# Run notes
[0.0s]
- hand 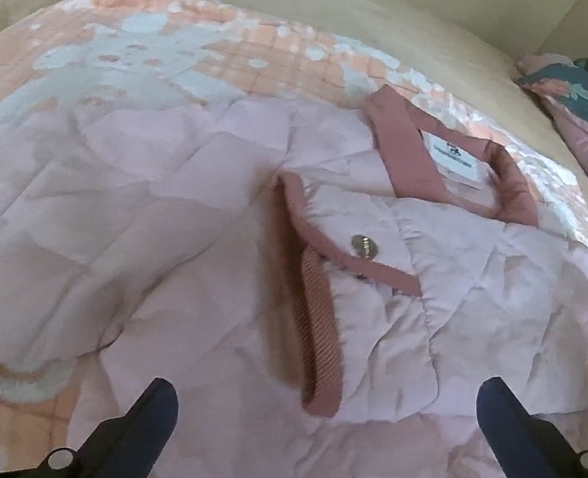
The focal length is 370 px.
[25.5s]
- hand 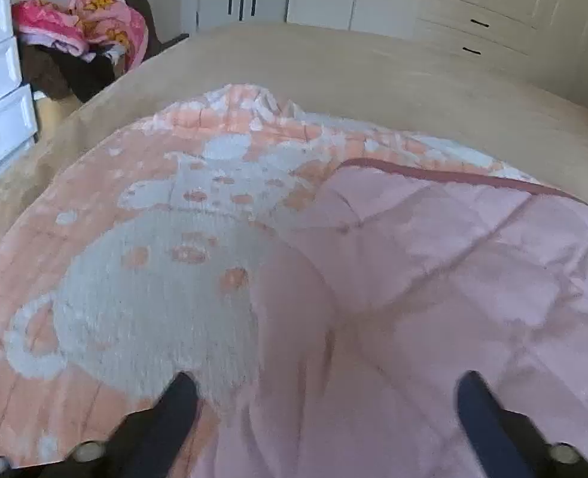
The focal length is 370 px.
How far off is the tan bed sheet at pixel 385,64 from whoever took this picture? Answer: 912 mm.
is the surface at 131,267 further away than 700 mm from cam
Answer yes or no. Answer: No.
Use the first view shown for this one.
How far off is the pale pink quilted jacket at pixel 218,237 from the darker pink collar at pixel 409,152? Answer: 200 mm.
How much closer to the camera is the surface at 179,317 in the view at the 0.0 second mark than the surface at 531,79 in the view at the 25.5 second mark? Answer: 1778 mm.
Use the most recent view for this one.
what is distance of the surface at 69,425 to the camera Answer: 192 mm.
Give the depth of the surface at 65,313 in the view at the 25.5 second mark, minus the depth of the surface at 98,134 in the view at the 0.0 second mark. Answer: 47 mm.
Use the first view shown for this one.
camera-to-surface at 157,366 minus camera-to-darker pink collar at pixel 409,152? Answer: -164 mm.
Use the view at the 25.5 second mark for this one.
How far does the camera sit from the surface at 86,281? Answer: 280 mm.
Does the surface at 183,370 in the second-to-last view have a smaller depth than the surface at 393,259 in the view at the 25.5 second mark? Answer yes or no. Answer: Yes.
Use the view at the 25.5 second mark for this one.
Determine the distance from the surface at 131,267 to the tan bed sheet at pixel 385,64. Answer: 885 mm.
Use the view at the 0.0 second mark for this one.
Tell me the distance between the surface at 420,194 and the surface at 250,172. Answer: 143 mm.
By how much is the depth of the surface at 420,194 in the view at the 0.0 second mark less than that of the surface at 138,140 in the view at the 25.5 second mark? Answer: 155 mm.
